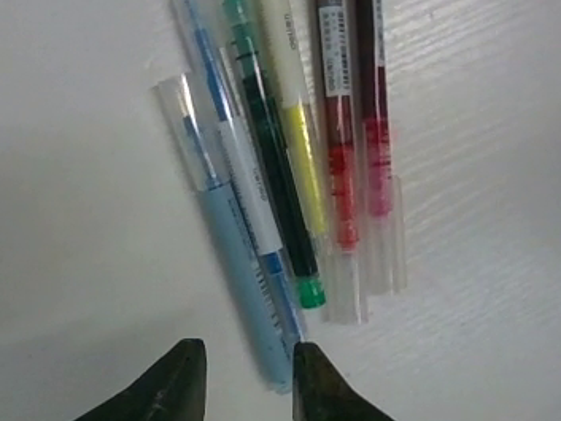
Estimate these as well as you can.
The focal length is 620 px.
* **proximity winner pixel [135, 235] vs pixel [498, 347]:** pixel [135, 235]
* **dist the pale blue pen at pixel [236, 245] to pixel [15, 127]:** 8.3 cm
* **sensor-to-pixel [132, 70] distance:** 21.3 cm
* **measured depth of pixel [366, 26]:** 22.0 cm
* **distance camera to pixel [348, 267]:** 23.1 cm
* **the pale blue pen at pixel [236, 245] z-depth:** 21.9 cm
